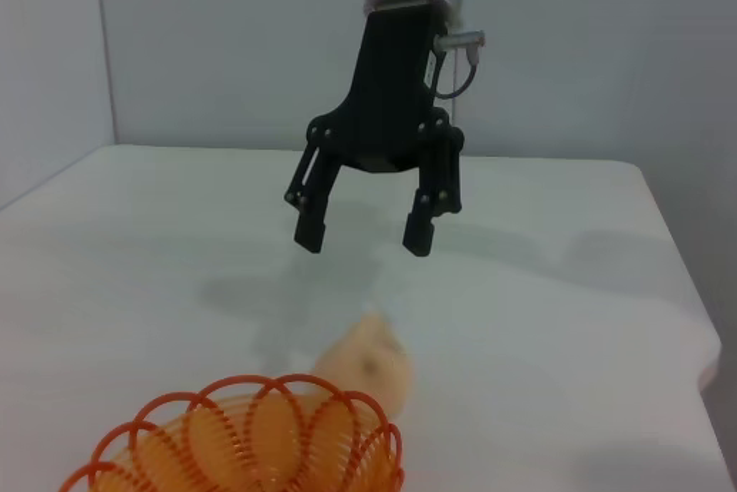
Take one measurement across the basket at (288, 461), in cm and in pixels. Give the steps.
Physical span ≈ 14.1 cm
Edge pixels: (90, 462), (399, 462)
Apparent span = 399 - 90 = 309 px
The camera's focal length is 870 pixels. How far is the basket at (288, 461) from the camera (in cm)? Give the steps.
Depth = focal length · physical span / apparent span = 870 · 14.1 / 309 = 39.7 cm
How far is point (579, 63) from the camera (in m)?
0.857
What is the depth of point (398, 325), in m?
0.580
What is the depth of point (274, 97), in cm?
92.6
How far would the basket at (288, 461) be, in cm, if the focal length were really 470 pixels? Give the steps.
Depth = focal length · physical span / apparent span = 470 · 14.1 / 309 = 21.4 cm
